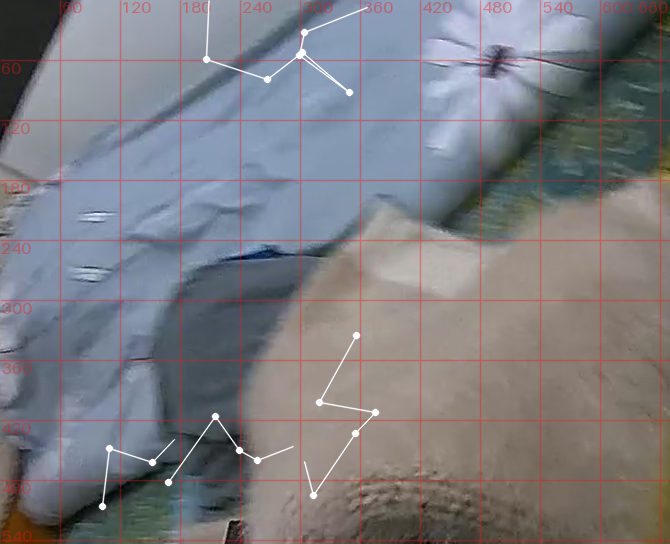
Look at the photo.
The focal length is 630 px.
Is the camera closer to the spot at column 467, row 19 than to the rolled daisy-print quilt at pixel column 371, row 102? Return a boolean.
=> true
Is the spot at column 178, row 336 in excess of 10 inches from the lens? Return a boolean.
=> true
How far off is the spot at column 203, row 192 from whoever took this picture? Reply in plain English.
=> Looks like 37.4 inches.
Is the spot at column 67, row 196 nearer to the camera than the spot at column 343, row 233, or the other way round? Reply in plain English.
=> The closer one is the spot at column 343, row 233.
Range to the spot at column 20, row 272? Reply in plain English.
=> I'd estimate 44.6 inches.
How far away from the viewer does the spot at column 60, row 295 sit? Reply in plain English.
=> Around 39.9 inches.
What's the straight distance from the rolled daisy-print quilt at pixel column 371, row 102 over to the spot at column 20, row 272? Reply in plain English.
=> ~31.8 inches
